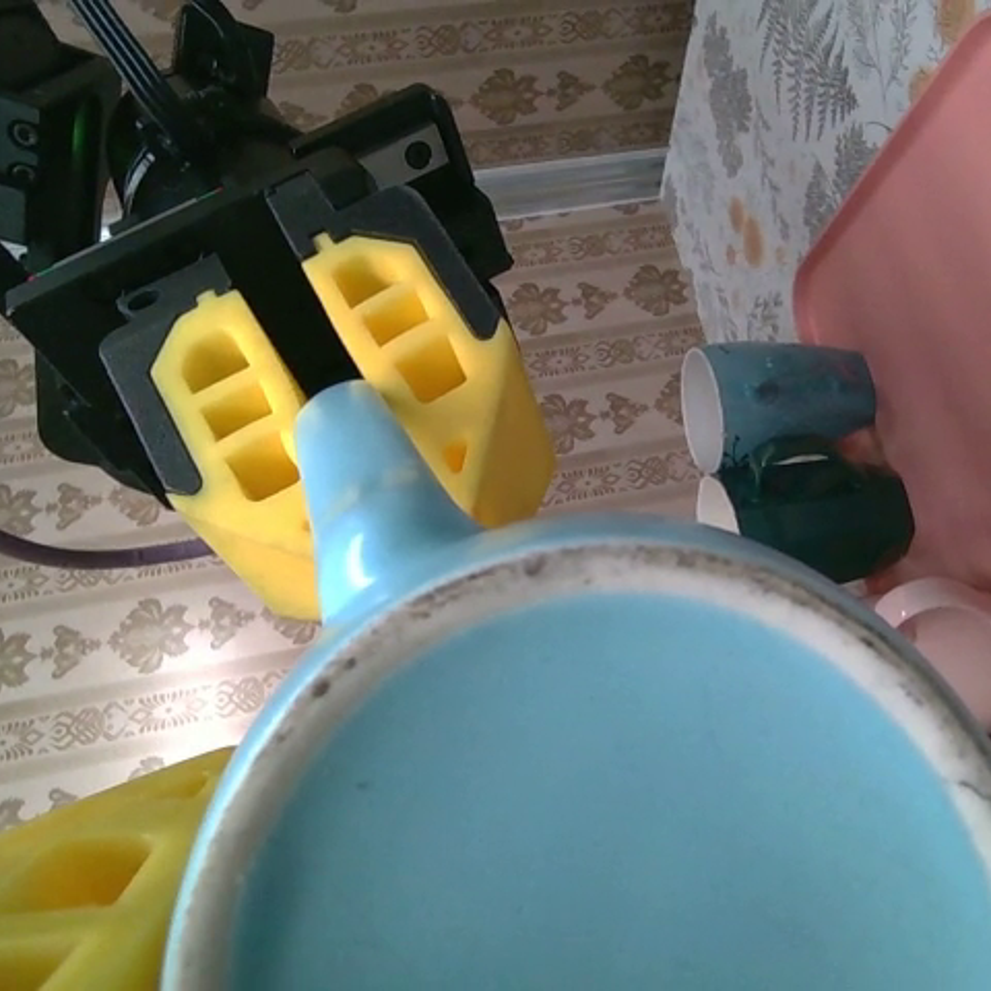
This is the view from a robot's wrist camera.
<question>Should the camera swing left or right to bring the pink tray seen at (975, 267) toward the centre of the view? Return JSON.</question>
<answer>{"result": "right"}</answer>
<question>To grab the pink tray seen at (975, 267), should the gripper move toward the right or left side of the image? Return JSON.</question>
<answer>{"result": "right"}</answer>
